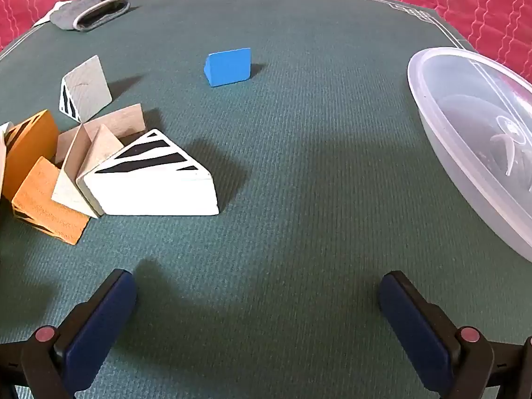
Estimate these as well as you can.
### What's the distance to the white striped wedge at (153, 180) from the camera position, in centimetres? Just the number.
11.1

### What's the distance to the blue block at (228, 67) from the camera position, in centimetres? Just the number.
18.7

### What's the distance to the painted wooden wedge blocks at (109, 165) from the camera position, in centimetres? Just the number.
11.2

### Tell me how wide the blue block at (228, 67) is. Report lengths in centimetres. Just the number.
3.4

